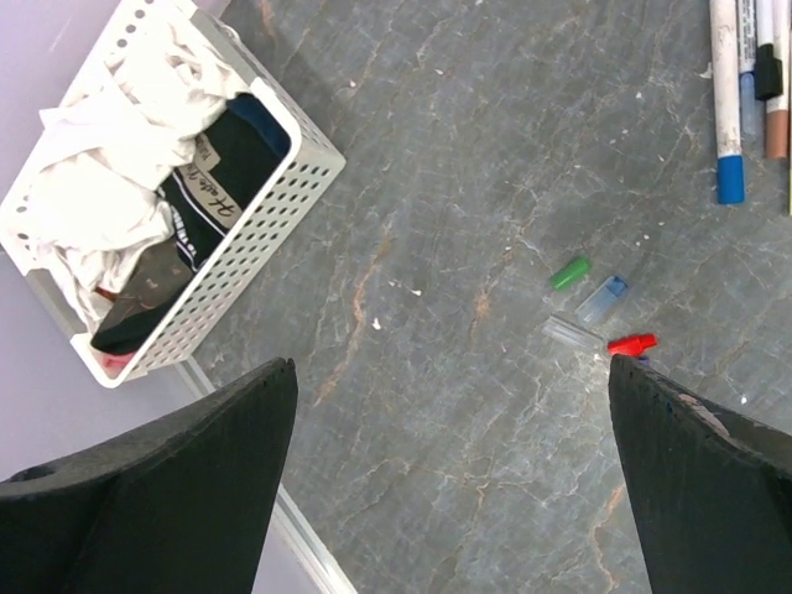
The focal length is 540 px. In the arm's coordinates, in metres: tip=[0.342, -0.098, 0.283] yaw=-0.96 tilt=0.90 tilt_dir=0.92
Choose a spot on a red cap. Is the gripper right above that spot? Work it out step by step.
Red cap: at (636, 340)
Going straight down, the gripper lands at: (582, 307)
Error right in the image ~ 0.038 m
Error up in the image ~ -0.023 m
Image right, in the arm's axes = (cos(yaw), sin(yaw)) = (cos(-0.96), sin(-0.96)) = (0.574, -0.819)
Image up, in the arm's axes = (-sin(yaw), cos(yaw)) = (0.819, 0.574)
Move = error right * image right + error up * image up = 0.038 * (0.574, -0.819) + (-0.023) * (0.819, 0.574) = (0.003, -0.044) m
New position = tip + move = (0.342, -0.098) + (0.003, -0.044) = (0.345, -0.142) m
Length of the move = sqrt(0.003**2 + (-0.044)**2) = 0.044 m
Lined up (within 0.02 m)? 0.044 >= 0.02, so no
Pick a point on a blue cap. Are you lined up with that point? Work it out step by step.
Blue cap: at (731, 163)
Going straight down, the gripper lands at: (582, 307)
Error right in the image ~ 0.098 m
Error up in the image ~ 0.096 m
Image right, in the arm's axes = (cos(yaw), sin(yaw)) = (cos(-0.96), sin(-0.96)) = (0.574, -0.819)
Image up, in the arm's axes = (-sin(yaw), cos(yaw)) = (0.819, 0.574)
Move = error right * image right + error up * image up = 0.098 * (0.574, -0.819) + 0.096 * (0.819, 0.574) = (0.135, -0.025) m
New position = tip + move = (0.342, -0.098) + (0.135, -0.025) = (0.477, -0.123) m
Length of the move = sqrt(0.135**2 + (-0.025)**2) = 0.137 m
Lined up (within 0.02 m)? 0.137 >= 0.02, so no
